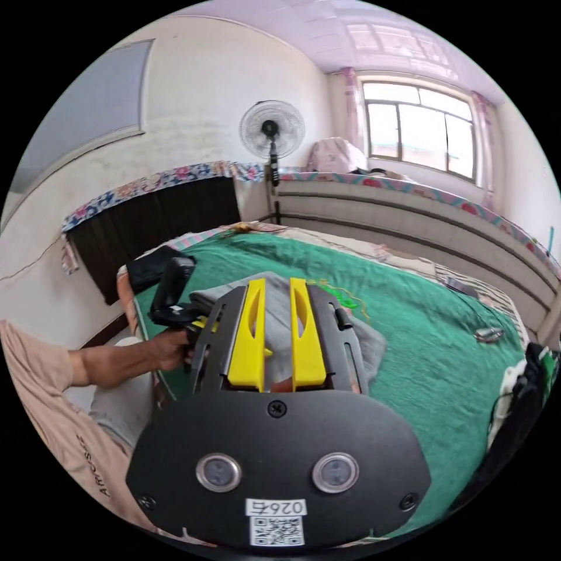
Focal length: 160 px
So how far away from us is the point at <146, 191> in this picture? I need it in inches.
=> 32.1 inches.
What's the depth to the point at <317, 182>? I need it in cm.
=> 145.1 centimeters.
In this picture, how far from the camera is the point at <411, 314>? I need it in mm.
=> 426 millimeters.
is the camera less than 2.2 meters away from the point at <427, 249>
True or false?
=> True.
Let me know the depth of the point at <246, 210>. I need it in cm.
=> 166.6 centimeters.
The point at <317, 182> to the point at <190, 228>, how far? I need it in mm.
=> 1274 millimeters.
